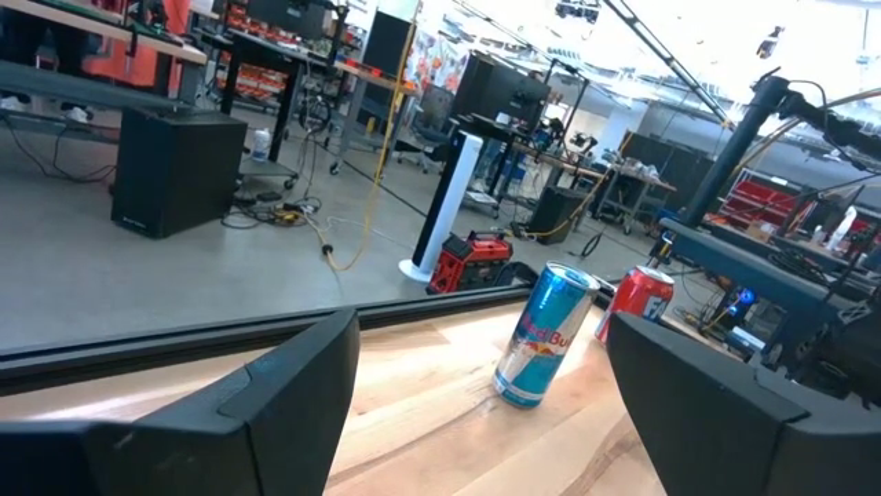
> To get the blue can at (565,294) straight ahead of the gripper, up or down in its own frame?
down
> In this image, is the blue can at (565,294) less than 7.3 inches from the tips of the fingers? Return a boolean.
false
